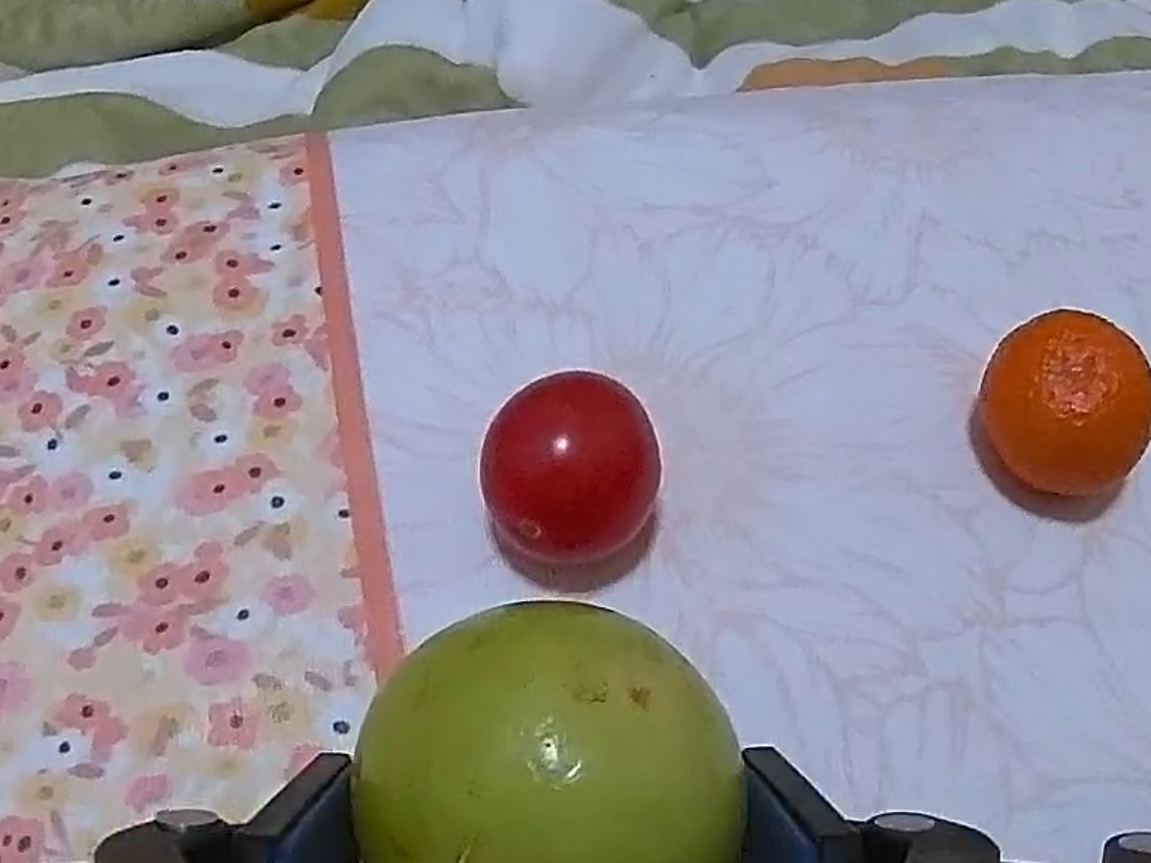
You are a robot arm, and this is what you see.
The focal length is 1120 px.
### Which has the larger depth value, the green fruit at x=547, y=775 or the red fruit at x=571, y=450?
a: the green fruit
b: the red fruit
b: the red fruit

### What width must the gripper clear to close on the red fruit at x=571, y=450?
a: 79 mm
b: 30 mm
c: 49 mm
b: 30 mm

